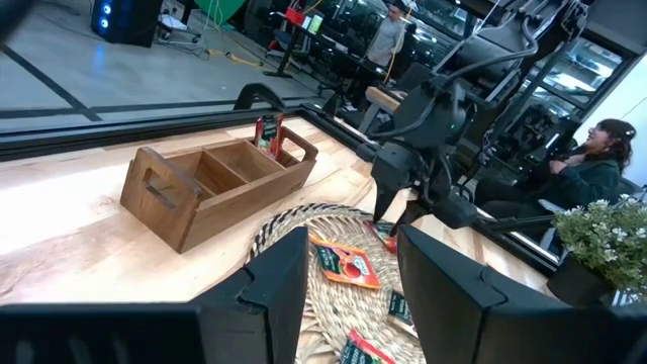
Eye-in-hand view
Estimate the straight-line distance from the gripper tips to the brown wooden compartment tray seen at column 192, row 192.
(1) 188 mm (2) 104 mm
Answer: 1
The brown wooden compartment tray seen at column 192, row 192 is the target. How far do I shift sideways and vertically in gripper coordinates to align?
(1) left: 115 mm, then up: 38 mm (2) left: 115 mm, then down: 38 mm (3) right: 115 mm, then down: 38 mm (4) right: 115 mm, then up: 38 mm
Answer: 2
